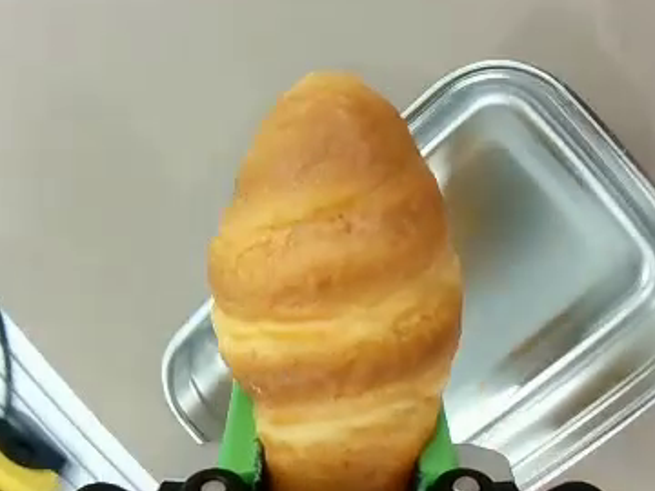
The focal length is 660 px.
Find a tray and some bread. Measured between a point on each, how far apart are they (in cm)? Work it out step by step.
Tray: pixel (592, 290), depth ~ 24.6 cm
Bread: pixel (332, 257), depth ~ 10.5 cm
Offset in the image plane ~ 10.3 cm
Depth offset = 24.6 - 10.5 = 14.1 cm
Total distance = sqrt(offset in the image plane**2 + depth offset**2) = sqrt(10.3**2 + 14.1**2) = 17.5 cm
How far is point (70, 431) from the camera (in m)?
0.51
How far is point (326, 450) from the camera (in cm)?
11.1
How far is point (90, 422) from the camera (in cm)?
50.2
